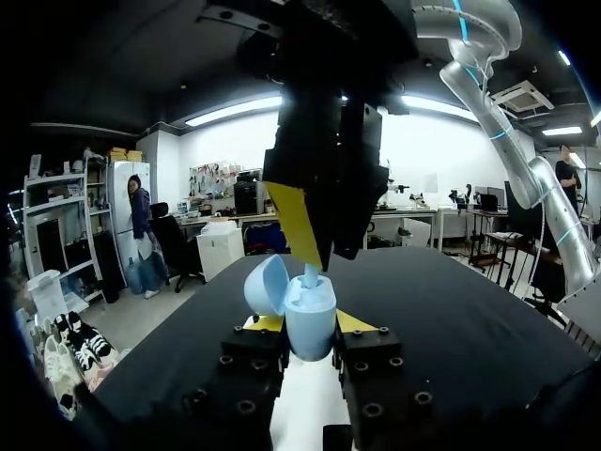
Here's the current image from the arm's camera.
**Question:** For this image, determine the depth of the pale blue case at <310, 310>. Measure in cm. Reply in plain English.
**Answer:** In camera coordinates, the pale blue case at <310, 310> has a depth of 8.3 cm.

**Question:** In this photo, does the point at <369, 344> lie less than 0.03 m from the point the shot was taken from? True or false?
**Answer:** False

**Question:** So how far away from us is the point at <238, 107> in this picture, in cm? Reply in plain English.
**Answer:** The point at <238, 107> has a depth from the camera of 238.4 cm.

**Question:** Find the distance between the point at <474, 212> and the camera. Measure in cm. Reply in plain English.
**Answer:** Seen from the camera, the point at <474, 212> lies at a depth of 190.7 cm.

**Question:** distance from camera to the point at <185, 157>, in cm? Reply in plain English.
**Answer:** The distance from the camera to the point at <185, 157> is 302.7 cm.

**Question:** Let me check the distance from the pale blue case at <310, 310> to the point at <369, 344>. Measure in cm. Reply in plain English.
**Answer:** The real-world distance between the pale blue case at <310, 310> and the point at <369, 344> is approximately 3.0 cm.

